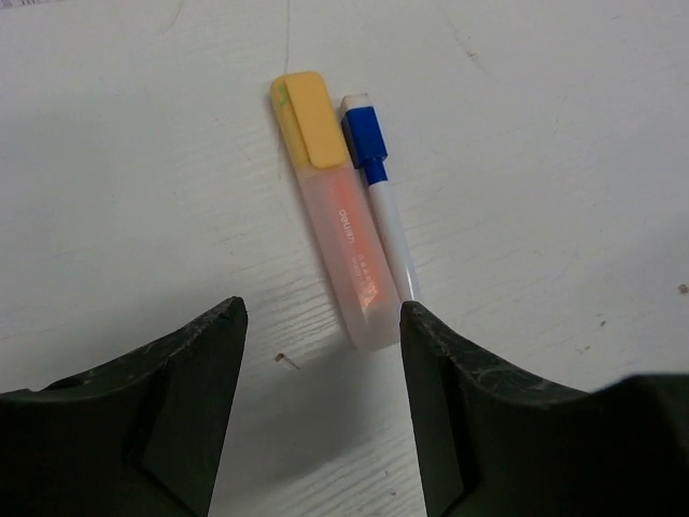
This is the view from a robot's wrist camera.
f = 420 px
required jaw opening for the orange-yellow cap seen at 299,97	2.2 centimeters
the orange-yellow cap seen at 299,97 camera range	16.9 centimeters
